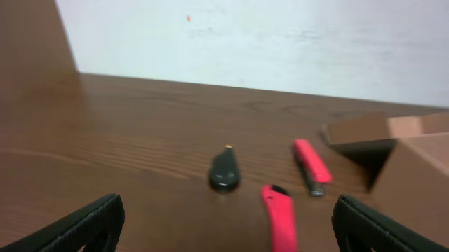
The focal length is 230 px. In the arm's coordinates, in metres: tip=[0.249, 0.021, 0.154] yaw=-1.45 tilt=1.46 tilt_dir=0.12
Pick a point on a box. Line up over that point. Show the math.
Box: at (417, 164)
Going straight down, the gripper lands: below the picture
Gap right in the picture ≈ 0.204 m
Gap up in the picture ≈ 0.116 m
Picture right, in the arm's axes = (cos(yaw), sin(yaw)) = (cos(-1.45), sin(-1.45)) = (0.121, -0.993)
Picture up, in the arm's axes = (-sin(yaw), cos(yaw)) = (0.993, 0.121)
Move = gap right × picture right + gap up × picture up = 0.204 × (0.121, -0.993) + 0.116 × (0.993, 0.121) = (0.140, -0.189) m
New position = tip + move = (0.249, 0.021) + (0.140, -0.189) = (0.389, -0.168) m
Length of the move = √(0.140² + (-0.189)²) = 0.235 m
Lined up already (within 0.02 m)? 0.235 ≥ 0.02, so no
